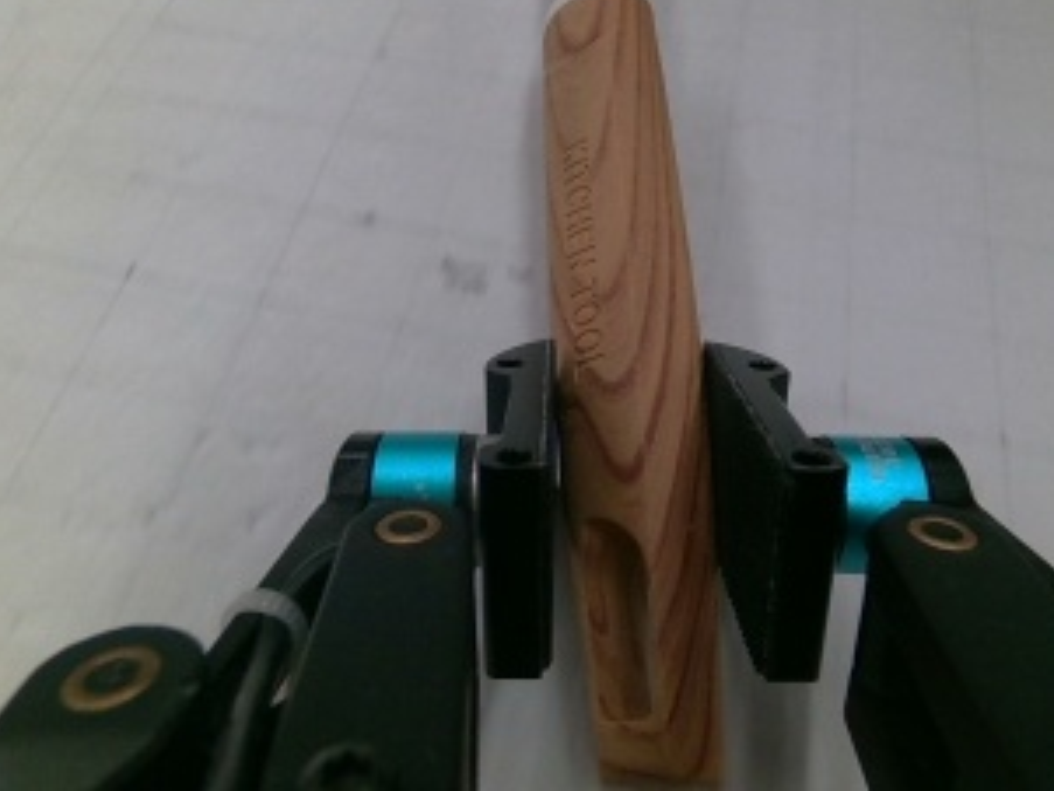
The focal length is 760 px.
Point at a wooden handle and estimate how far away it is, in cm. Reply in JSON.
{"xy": [635, 467], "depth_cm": 8.2}
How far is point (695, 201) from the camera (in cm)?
13.6
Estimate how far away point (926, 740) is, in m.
0.062
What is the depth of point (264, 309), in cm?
12.4
